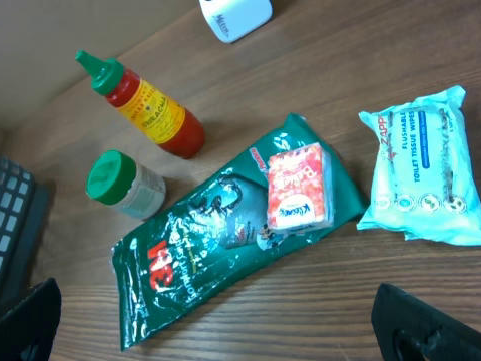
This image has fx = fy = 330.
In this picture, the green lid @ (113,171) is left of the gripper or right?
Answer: To bring the tool in line with the green lid @ (113,171), nudge it left.
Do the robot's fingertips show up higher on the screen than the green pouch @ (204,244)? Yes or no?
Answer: No.
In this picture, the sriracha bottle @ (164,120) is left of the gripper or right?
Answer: To bring the tool in line with the sriracha bottle @ (164,120), nudge it left.
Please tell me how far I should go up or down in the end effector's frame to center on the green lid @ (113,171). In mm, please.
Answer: The up/down move of the end effector in its own frame that lines it up with the green lid @ (113,171) is 79mm down.
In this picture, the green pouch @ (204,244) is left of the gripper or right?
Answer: To bring the tool in line with the green pouch, nudge it left.
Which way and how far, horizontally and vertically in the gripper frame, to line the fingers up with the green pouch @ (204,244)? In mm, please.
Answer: The in-plane displacement from the gripper axis to the green pouch @ (204,244) amounts to 14mm to the left and 136mm down.
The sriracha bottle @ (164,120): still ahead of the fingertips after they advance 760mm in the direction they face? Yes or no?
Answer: No
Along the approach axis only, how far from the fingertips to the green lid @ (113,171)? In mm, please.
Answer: In the pointing direction, the distance still to close between the jaws and the green lid @ (113,171) is 279mm.
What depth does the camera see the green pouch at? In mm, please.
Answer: Measured from the camera, the green pouch is 349mm away.
